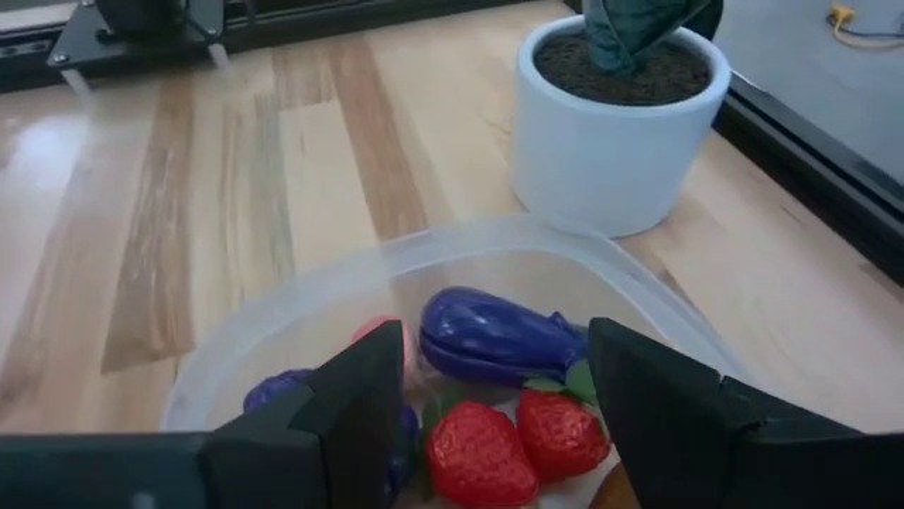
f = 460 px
Is the eggplant small enough across to fit a 1 cm opening? Answer yes or no.
=> no
How long is the eggplant physically?
=> approx. 5.6 cm
the depth at the eggplant?
=> approx. 16.0 cm
